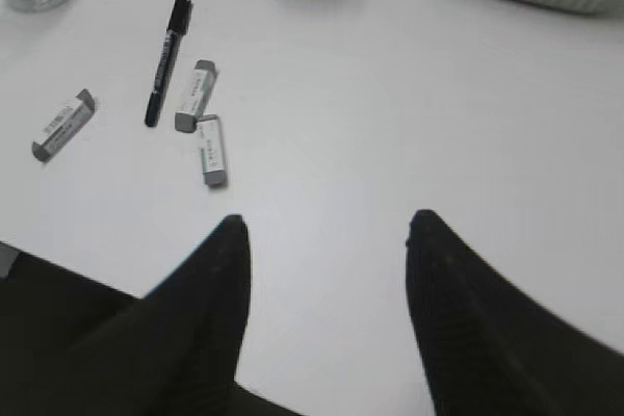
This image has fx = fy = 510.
tool tip to the erasers at (210, 151) along axis (metres): 0.236
the erasers at (210, 151) left/right from fingers (metres; positive means left): +0.082
the pen at (164, 57) sideways distance from gripper (metres; positive means left): +0.127
TCP to the pen at (164, 57) along tool axis (metres): 0.310
